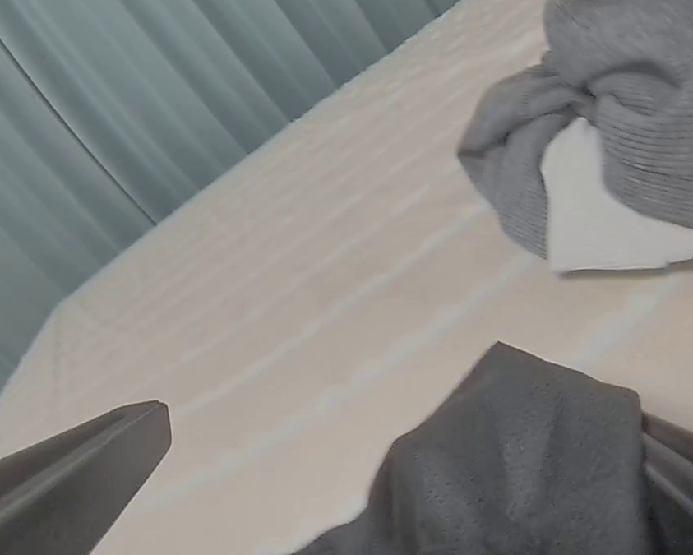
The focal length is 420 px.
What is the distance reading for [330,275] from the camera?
0.370m

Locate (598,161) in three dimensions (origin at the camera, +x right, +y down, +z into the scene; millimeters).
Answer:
(128, -54, 189)

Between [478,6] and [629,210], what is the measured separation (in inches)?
31.84

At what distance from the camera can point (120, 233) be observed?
140.4 cm

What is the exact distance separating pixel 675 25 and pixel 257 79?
1.266m

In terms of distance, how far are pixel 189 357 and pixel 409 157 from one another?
30.8 cm

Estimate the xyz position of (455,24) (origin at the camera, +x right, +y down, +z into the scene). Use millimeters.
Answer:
(227, -513, 759)

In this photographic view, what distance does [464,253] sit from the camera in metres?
0.283

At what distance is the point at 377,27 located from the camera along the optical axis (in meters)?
1.196

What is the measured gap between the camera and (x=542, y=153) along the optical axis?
23.4 centimetres

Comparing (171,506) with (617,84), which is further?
(171,506)

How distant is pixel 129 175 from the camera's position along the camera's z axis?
4.288ft

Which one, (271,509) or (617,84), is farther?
(271,509)

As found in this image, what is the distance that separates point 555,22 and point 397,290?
0.203 meters

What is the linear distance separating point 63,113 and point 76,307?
0.679 m

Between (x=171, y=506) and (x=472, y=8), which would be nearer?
(x=171, y=506)

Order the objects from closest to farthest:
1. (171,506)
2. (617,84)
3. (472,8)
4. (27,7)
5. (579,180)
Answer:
(617,84) → (579,180) → (171,506) → (472,8) → (27,7)

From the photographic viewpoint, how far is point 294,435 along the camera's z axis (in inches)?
10.23

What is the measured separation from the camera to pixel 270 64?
3.951 feet

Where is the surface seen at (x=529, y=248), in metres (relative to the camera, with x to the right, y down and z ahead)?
(0.108, -0.014, 0.240)

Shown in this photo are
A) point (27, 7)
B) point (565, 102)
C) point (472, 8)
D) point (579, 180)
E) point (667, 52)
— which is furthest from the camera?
point (27, 7)

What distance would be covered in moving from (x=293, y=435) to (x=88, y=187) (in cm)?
139.6

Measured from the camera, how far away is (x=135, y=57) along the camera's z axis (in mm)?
1120
